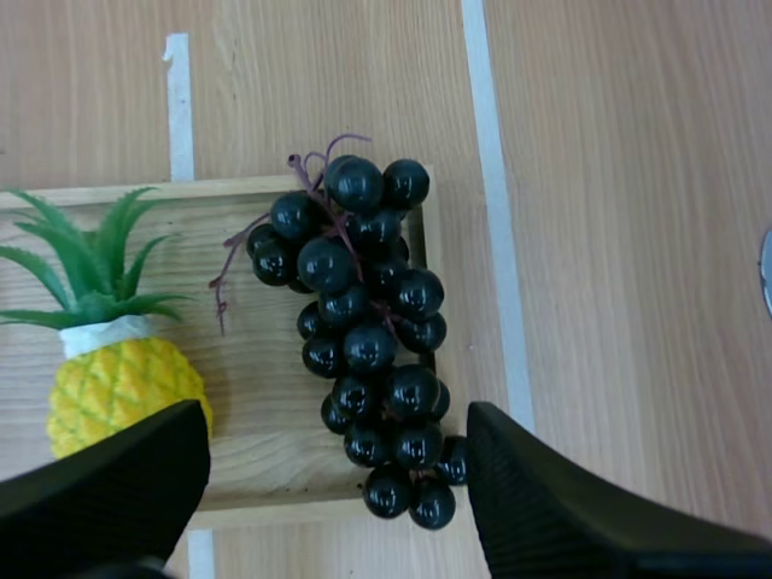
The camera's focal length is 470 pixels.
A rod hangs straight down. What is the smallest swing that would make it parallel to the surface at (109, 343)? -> approx. 56 degrees
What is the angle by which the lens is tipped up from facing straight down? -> approx. 6 degrees
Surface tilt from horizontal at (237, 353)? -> approx. 1 degree
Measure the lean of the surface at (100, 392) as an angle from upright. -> approx. 76 degrees
